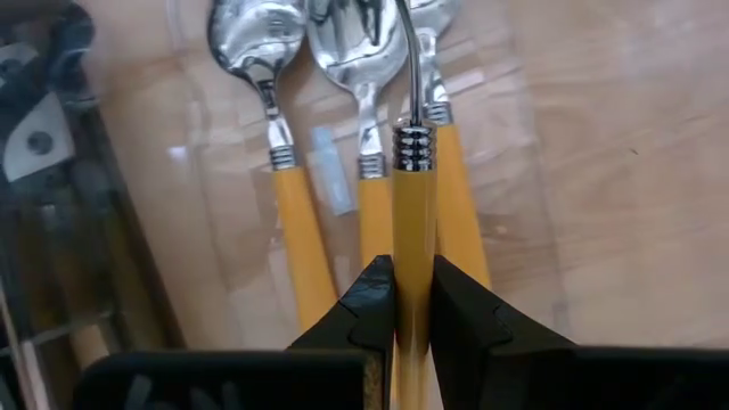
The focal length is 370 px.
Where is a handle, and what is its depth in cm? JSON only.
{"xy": [314, 290], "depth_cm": 16.4}
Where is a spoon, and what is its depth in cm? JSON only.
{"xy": [256, 27], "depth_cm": 16.1}
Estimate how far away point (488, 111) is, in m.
0.16
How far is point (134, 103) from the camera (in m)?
0.17
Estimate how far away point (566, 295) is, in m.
0.16
